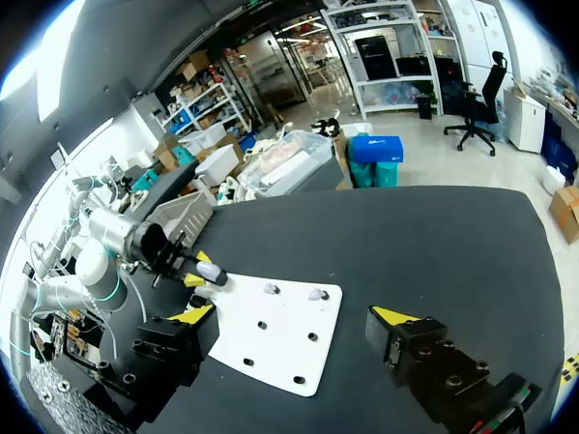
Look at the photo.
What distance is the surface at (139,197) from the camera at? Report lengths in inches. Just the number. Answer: 58.5
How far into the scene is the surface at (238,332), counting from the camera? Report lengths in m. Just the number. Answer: 0.272
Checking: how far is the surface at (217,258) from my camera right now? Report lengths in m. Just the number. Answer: 0.441
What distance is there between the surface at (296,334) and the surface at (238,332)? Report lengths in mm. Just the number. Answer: 98
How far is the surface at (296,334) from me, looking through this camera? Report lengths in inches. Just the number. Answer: 9.4
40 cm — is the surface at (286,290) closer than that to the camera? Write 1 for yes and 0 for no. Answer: 1
